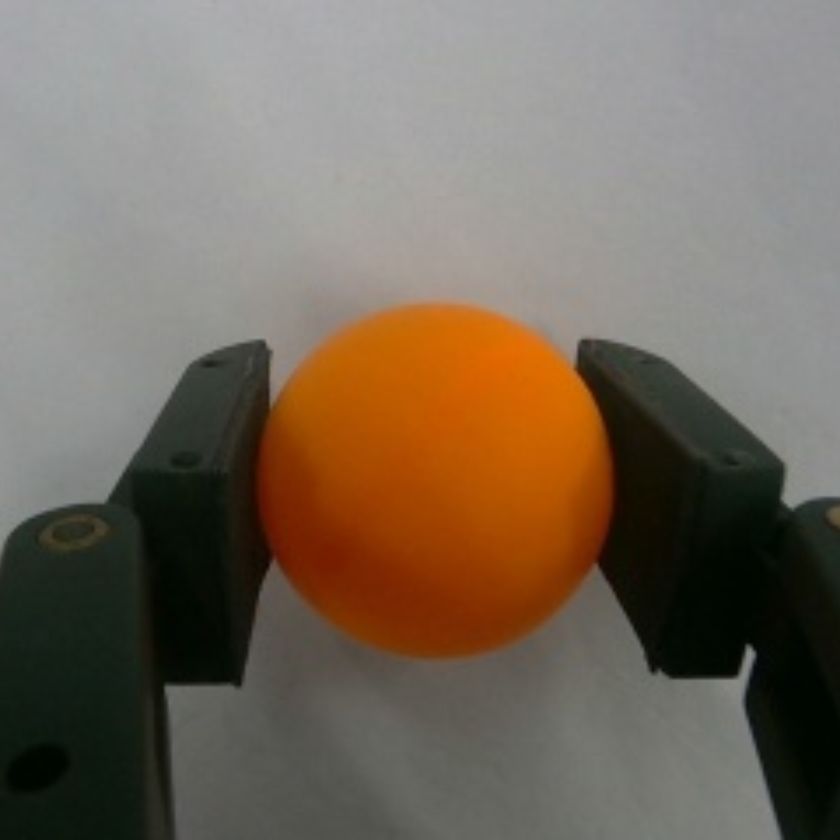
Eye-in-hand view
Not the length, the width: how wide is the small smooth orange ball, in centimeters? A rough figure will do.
4 cm.
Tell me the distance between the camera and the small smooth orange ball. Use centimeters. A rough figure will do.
8 cm.
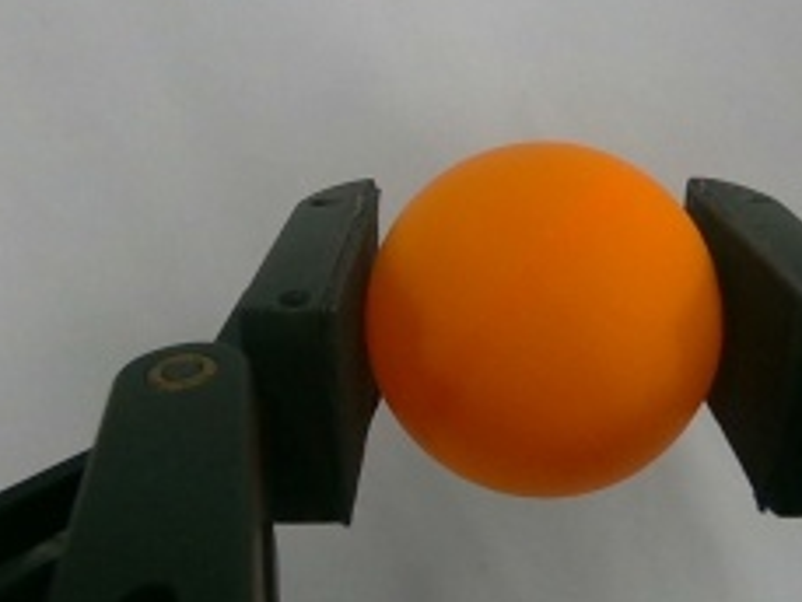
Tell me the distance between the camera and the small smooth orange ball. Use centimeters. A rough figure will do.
8 cm.
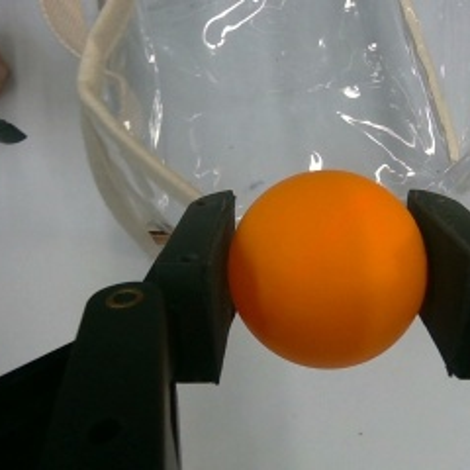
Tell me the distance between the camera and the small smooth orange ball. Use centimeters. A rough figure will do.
8 cm.
